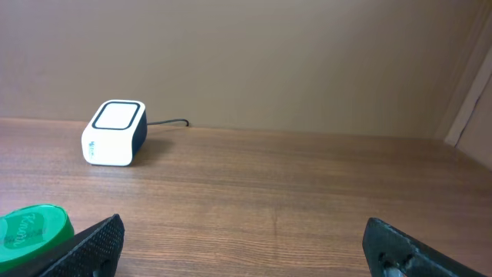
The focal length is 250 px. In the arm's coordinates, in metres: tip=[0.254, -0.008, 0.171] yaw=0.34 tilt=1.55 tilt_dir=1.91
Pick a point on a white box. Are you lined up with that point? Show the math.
White box: at (115, 132)
Where the gripper would land, going straight down: below the picture
Offset right in the picture ~ -0.224 m
Offset up in the picture ~ 0.330 m
Picture right, in the arm's axes = (cos(yaw), sin(yaw)) = (cos(0.34), sin(0.34)) = (0.943, 0.333)
Picture up, in the arm's axes = (-sin(yaw), cos(yaw)) = (-0.333, 0.943)
Move = offset right * picture right + offset up * picture up = -0.224 * (0.943, 0.333) + 0.330 * (-0.333, 0.943) = (-0.321, 0.237) m
Target = tip + move = (0.254, -0.008) + (-0.321, 0.237) = (-0.067, 0.229) m
Distance to move = sqrt((-0.321)**2 + 0.237**2) = 0.399 m
Lined up (within 0.02 m)? 0.399 >= 0.02, so no
